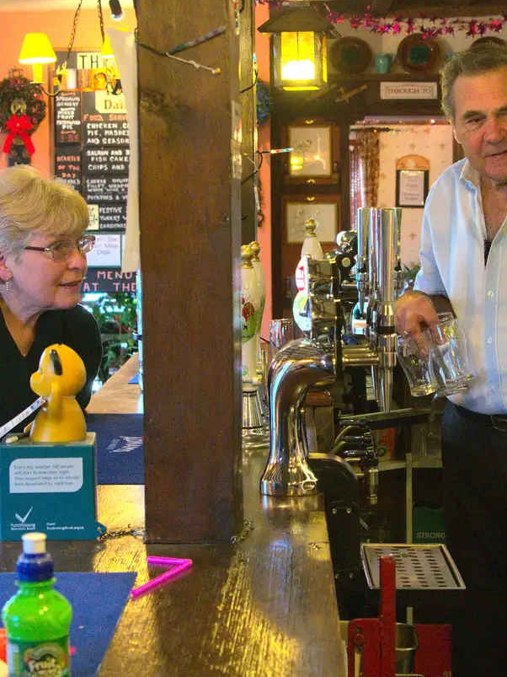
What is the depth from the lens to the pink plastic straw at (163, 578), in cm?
172.8
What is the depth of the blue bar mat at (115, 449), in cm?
289.5
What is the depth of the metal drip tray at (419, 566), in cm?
248.2
